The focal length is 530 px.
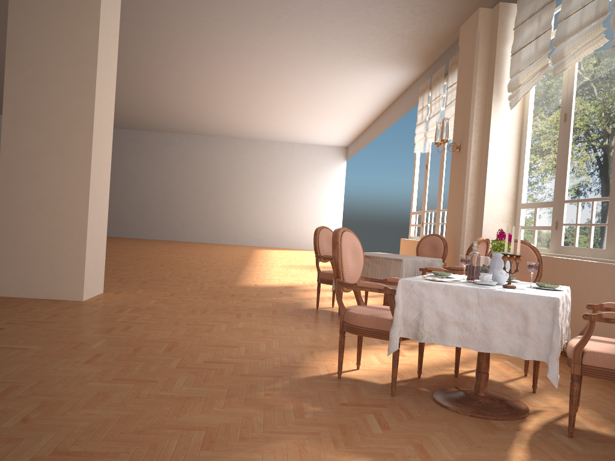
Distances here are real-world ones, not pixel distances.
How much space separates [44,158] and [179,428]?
13.2 ft

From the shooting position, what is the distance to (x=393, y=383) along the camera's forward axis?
9.81ft

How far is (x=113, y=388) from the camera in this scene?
2.80 metres

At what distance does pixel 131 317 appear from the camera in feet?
15.5

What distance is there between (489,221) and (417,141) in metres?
4.29

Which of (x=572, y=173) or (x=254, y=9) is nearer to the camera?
(x=572, y=173)

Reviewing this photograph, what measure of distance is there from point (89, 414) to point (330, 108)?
12.3 metres

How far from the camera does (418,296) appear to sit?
9.05 feet

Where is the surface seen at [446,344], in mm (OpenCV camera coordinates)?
(698, 541, 2672)

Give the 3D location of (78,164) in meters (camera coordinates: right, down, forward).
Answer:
(-2.31, -0.73, 5.38)

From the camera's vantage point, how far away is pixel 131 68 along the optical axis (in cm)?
1136

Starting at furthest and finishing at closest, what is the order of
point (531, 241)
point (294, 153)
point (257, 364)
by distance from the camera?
1. point (294, 153)
2. point (531, 241)
3. point (257, 364)

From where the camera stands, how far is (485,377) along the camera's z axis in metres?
2.94

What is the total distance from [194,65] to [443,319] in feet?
31.1

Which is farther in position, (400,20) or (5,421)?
(400,20)

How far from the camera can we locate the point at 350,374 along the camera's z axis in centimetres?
339

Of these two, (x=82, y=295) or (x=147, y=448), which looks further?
(x=82, y=295)

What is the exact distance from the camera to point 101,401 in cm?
260

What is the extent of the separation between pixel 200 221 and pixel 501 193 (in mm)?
15456

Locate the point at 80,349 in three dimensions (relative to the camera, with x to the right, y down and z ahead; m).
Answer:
(-1.52, 0.75, 3.55)

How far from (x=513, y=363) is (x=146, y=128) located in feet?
57.7

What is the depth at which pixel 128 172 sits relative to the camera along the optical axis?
64.7 feet

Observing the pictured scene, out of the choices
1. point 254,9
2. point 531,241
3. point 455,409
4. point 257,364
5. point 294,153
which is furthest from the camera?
point 294,153
